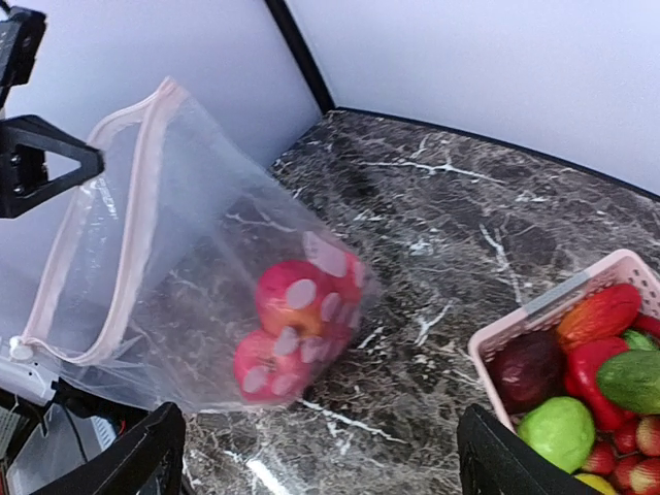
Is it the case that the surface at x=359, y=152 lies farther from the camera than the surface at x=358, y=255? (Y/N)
Y
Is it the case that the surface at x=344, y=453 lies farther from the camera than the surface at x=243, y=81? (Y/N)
N
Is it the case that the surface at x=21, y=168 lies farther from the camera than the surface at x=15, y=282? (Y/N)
N
